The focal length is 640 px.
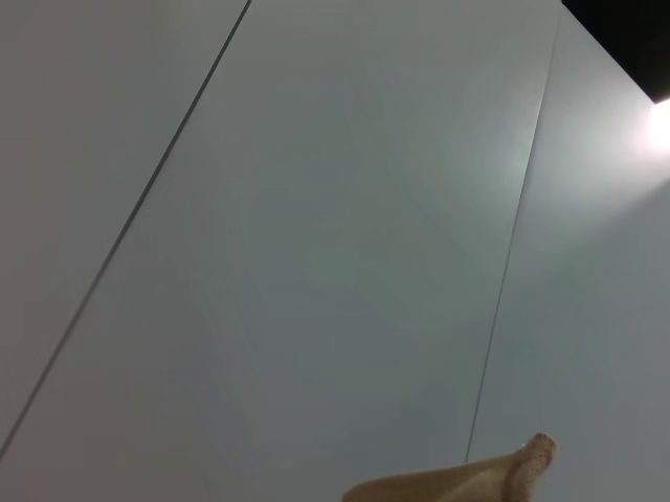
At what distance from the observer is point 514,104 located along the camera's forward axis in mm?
870

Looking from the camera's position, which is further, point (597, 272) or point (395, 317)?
point (597, 272)

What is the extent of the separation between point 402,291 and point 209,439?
0.259 m

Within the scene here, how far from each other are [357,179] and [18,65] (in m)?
0.330

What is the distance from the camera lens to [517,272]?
793 millimetres

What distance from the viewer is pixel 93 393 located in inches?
18.93

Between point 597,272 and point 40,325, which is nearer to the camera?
point 40,325

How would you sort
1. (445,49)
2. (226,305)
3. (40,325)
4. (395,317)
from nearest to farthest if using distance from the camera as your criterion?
1. (40,325)
2. (226,305)
3. (395,317)
4. (445,49)

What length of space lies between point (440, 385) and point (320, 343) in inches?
6.10

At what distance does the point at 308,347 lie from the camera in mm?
594

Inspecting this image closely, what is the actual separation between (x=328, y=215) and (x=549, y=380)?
0.354m

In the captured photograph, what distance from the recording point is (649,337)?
3.024ft

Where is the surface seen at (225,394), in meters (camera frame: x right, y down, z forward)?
(-0.086, 0.119, 0.539)

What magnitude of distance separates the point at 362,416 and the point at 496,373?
0.198m

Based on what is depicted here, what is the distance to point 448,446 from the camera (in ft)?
2.175

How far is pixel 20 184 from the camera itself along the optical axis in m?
0.477

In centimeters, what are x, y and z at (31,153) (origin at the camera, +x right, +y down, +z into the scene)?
(-22.4, -7.6, 48.7)

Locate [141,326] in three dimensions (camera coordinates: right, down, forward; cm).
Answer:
(-14.9, 5.8, 51.2)

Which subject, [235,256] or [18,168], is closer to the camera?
[18,168]

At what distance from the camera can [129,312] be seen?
509 mm

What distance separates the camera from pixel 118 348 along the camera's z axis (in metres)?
0.498

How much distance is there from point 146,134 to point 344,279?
0.762 ft

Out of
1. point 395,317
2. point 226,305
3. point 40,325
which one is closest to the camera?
point 40,325
